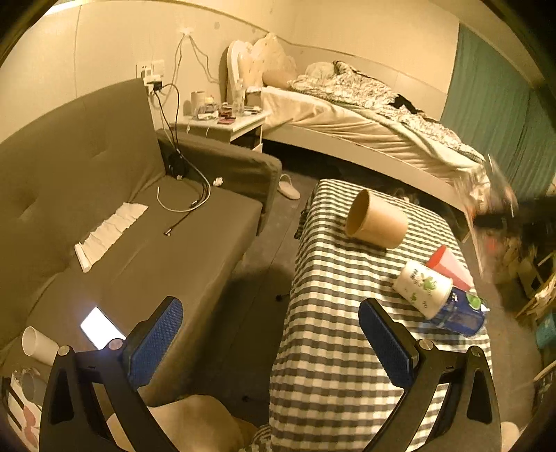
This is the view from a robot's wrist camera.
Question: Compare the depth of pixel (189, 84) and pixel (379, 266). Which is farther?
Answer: pixel (189, 84)

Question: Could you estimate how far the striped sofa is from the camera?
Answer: can't see any striped sofa

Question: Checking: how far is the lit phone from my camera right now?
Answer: about 347 millimeters

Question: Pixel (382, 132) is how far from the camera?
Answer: about 1086 millimeters

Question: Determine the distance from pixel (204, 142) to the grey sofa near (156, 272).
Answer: about 531 millimeters

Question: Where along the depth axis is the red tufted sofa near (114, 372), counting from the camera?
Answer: not in view

